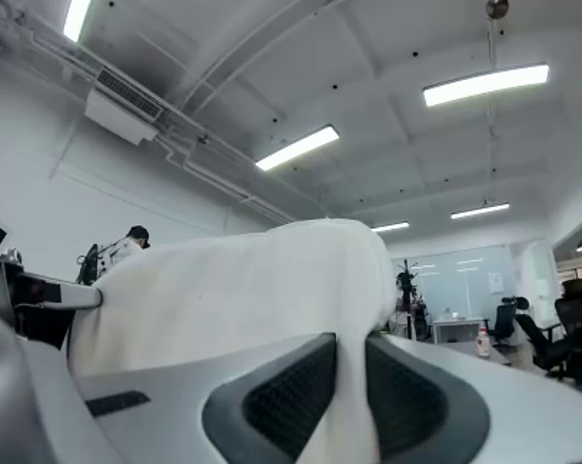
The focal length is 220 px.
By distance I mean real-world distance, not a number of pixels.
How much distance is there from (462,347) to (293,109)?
10.859 ft

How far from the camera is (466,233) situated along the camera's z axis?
3861mm

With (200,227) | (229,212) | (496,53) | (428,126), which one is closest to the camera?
(496,53)

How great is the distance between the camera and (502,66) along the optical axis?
4.374 ft

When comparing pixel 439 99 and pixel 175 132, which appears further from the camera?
pixel 175 132

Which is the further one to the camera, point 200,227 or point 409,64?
point 200,227

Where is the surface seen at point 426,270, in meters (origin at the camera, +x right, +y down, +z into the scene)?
(3.080, 0.927, 4.271)

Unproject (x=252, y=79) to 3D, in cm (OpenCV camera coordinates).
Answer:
(-57.1, -189.1, 244.1)

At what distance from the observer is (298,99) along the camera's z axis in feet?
8.73

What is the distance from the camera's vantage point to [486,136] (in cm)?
236.6

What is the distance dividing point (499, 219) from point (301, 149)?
4661mm

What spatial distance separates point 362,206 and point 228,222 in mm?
3157

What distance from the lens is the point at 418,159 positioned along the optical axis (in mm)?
3295

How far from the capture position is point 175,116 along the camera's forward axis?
2642 millimetres

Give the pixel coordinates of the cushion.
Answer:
[236,284]

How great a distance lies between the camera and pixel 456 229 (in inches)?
159.57

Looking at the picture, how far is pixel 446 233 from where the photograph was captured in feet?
13.75

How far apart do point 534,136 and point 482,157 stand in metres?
1.02
